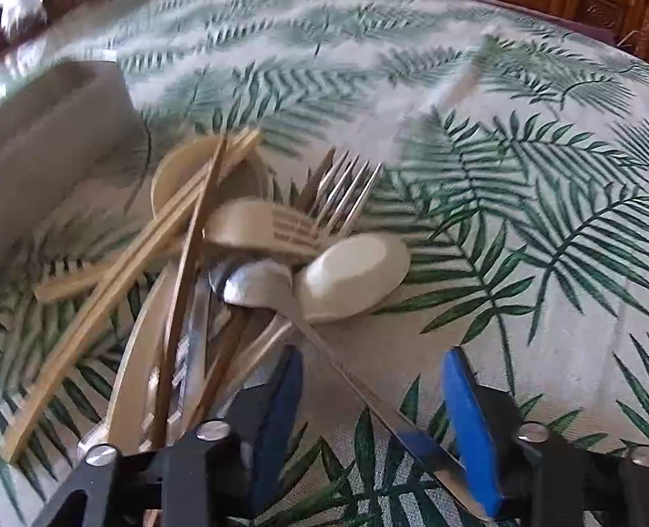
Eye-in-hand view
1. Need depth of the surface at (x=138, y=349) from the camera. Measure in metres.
0.12 metres
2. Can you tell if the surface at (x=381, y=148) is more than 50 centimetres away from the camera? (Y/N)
N
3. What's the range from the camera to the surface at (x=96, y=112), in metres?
0.21 metres
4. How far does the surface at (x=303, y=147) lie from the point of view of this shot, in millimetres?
216 millimetres
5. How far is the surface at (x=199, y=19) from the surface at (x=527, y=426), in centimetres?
54 centimetres
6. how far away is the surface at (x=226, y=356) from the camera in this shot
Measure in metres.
0.13 metres
